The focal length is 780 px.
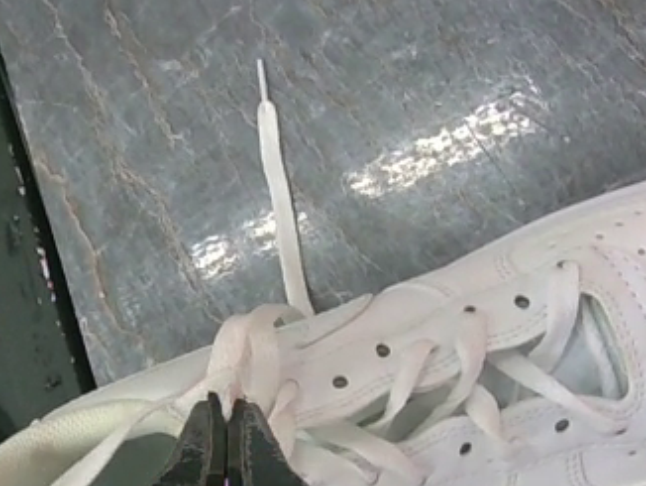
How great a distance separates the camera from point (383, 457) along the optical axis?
19.3 centimetres

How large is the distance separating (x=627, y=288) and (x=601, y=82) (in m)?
0.100

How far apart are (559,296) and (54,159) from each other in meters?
0.248

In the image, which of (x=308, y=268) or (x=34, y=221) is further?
(x=34, y=221)

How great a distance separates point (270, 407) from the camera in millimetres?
191

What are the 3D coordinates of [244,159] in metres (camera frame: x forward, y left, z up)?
(0.324, 0.033, 0.034)

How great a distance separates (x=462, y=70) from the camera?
29.6cm

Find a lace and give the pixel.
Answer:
(254, 344)

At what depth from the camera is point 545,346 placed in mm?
204

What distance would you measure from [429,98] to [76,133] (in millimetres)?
163

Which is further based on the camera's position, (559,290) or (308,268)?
(308,268)

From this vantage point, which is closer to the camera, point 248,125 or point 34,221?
point 248,125

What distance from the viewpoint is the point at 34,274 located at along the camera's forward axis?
35.6 cm

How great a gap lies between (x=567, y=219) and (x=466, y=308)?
0.152 ft

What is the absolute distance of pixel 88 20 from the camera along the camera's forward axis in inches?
14.11

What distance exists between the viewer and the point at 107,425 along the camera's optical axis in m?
0.225

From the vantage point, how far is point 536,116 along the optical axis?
0.285 meters

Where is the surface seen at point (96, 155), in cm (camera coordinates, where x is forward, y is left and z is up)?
(35.0, 10.4, 4.0)
